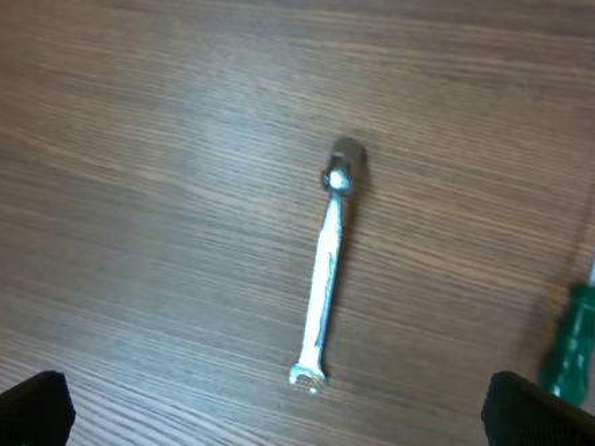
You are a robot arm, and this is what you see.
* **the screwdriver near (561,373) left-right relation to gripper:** Right
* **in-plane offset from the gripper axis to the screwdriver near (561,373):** Right: 135 millimeters, down: 78 millimeters
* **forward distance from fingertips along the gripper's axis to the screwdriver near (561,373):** 88 millimeters
